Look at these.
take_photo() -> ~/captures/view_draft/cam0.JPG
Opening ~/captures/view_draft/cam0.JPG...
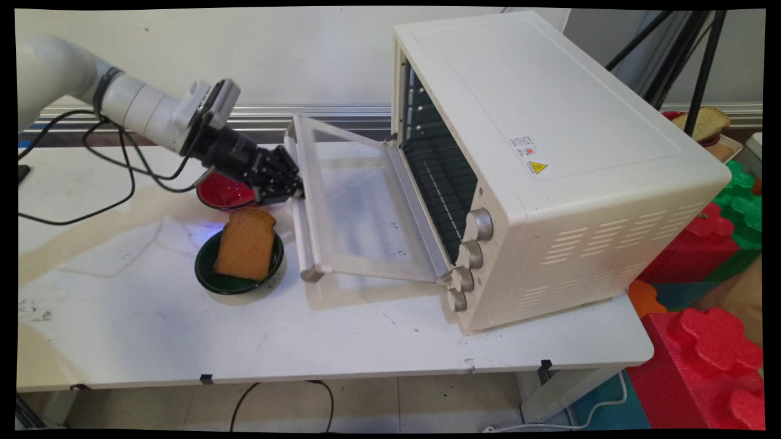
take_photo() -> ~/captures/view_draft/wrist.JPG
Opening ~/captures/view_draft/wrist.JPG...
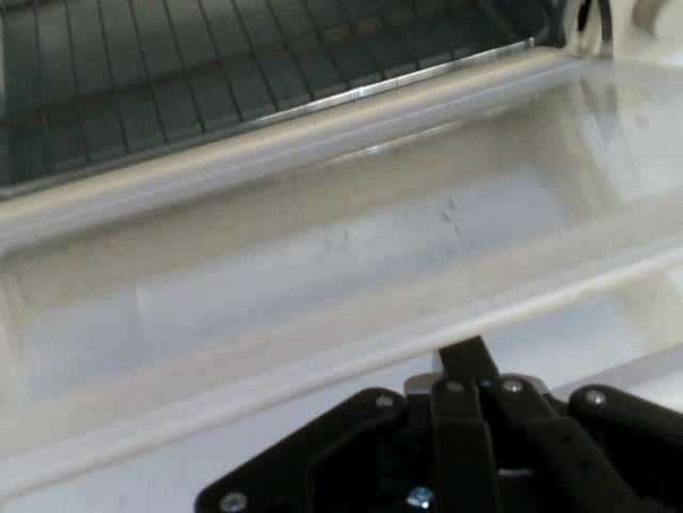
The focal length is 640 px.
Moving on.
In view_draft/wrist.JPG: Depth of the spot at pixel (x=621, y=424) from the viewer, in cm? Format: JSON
{"value_cm": 12.4}
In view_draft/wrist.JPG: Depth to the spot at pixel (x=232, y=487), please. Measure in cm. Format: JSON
{"value_cm": 10.5}
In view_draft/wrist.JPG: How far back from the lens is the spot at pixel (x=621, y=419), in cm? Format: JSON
{"value_cm": 12.5}
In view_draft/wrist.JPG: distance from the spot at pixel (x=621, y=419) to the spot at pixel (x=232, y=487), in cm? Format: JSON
{"value_cm": 7.4}
